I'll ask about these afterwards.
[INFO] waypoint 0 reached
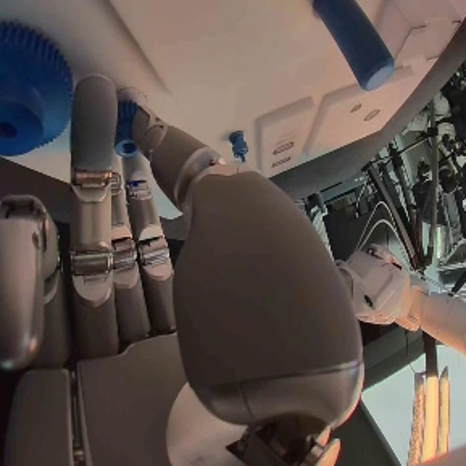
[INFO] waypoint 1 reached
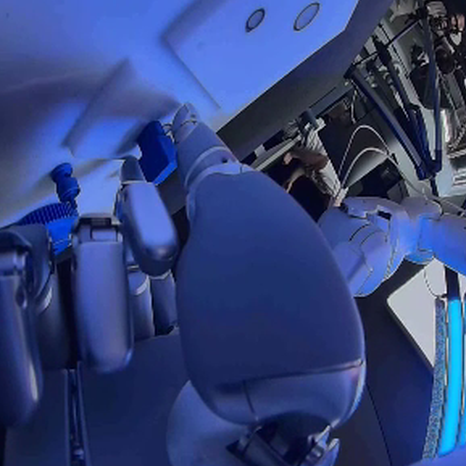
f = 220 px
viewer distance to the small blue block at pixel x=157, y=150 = 4.4 inches.
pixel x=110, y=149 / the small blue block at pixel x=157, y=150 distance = 1.1 inches.
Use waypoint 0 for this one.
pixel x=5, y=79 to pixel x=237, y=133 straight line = 6.4 inches.
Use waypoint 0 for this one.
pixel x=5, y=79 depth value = 1.6 inches.
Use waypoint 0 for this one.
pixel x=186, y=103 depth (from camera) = 4.2 inches.
